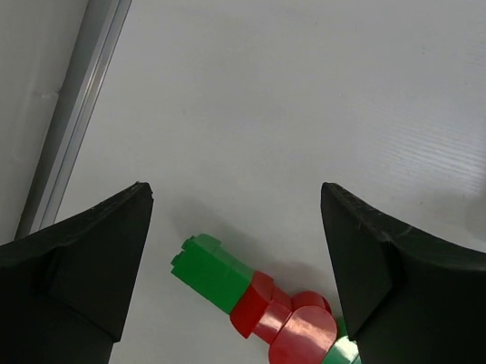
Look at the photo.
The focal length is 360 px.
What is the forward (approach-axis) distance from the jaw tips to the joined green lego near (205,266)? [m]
0.026
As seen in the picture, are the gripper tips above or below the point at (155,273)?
above
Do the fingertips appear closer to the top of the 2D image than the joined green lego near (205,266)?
yes
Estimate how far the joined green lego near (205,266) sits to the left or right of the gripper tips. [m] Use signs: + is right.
-0.028
